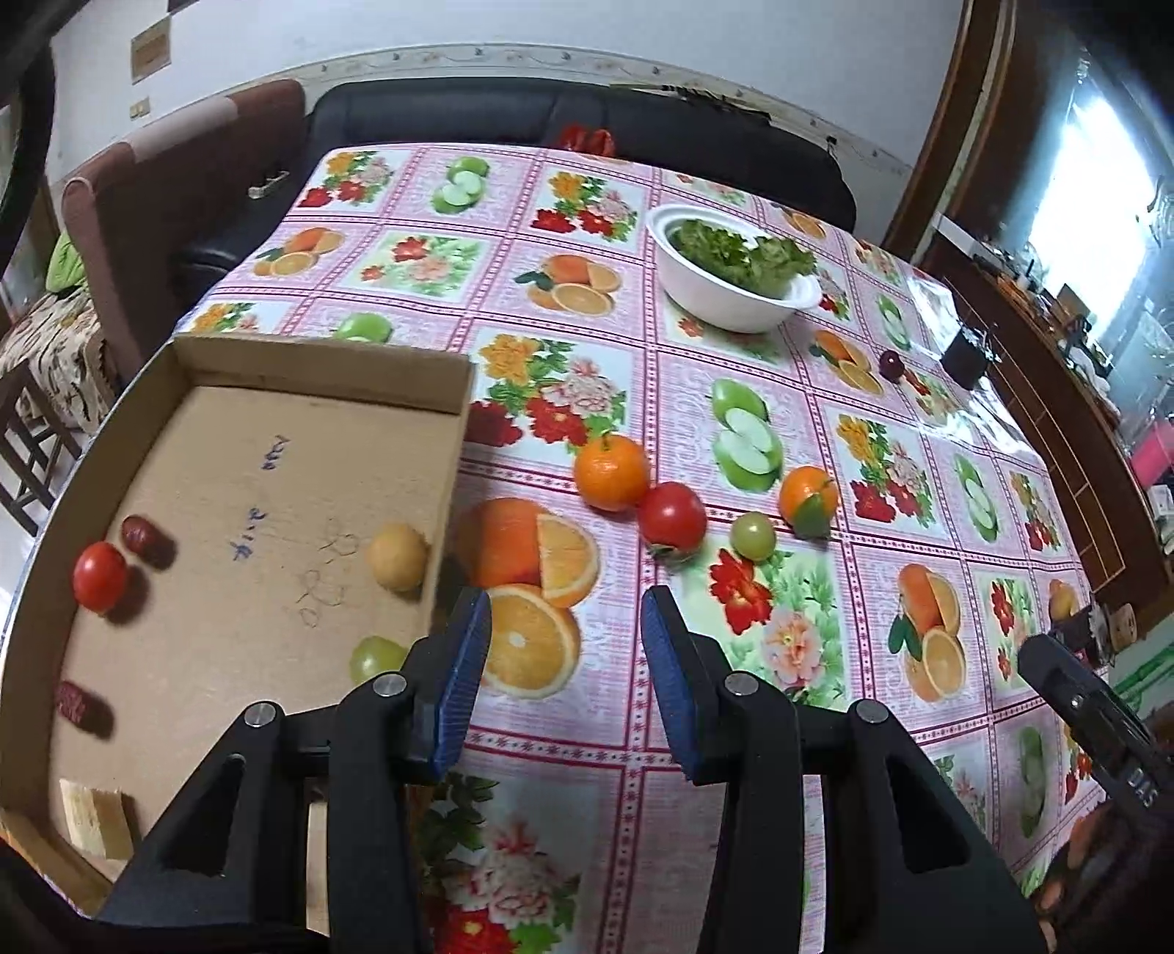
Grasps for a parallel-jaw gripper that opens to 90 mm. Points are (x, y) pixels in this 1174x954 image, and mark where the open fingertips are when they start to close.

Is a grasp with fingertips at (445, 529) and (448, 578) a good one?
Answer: No

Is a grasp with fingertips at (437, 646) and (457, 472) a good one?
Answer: Yes

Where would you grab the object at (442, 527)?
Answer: [[415, 547], [481, 556]]

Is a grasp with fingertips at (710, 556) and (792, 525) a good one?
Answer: No

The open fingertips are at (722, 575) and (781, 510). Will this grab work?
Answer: No

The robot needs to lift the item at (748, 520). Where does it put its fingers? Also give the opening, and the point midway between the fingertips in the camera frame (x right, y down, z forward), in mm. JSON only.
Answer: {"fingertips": [[714, 523], [784, 556]], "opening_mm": 41, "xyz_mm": [91, 29, 207]}

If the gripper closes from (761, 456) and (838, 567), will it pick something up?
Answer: Yes

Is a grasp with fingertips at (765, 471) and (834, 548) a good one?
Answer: Yes

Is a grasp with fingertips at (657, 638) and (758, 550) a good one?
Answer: No

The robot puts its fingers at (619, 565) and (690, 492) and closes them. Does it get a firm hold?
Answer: Yes

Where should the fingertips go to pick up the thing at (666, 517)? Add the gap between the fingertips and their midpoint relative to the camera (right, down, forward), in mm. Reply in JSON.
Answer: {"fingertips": [[589, 437], [712, 567]], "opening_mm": 87, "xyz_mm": [39, 8, 210]}

